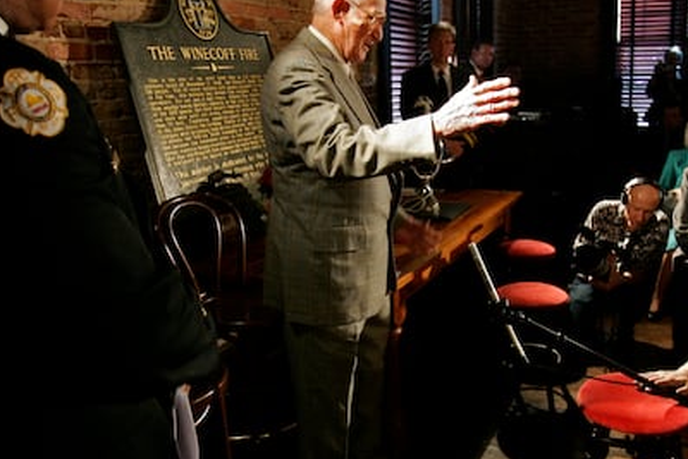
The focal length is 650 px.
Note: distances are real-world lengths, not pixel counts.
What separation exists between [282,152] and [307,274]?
0.38 metres

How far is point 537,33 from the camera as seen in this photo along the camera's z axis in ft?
26.8

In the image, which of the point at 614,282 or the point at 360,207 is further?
the point at 614,282

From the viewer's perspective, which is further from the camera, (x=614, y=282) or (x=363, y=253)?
(x=614, y=282)

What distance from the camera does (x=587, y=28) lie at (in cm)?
791

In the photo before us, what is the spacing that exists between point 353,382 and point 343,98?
3.10 feet

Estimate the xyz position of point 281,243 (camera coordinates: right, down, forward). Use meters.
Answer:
(-0.19, 0.04, 2.05)

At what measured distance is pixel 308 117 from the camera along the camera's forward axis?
180 cm

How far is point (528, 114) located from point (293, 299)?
16.0ft

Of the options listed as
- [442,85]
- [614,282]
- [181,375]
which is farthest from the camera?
[442,85]

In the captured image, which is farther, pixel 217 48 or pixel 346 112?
pixel 217 48

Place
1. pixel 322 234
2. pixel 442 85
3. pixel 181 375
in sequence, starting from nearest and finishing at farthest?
pixel 181 375 < pixel 322 234 < pixel 442 85

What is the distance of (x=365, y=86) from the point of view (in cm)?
478

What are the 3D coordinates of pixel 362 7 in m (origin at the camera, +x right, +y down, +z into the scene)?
(0.06, -0.67, 1.96)

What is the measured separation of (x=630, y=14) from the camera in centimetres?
775

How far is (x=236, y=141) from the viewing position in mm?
3112

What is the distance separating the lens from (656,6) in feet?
25.0

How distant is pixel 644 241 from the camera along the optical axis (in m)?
3.56

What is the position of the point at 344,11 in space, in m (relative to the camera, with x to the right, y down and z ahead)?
(0.00, -0.67, 1.98)

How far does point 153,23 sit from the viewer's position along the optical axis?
2.77 meters

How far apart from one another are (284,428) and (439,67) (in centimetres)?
344

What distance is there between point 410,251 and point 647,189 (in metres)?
1.69

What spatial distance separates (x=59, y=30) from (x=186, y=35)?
573 millimetres
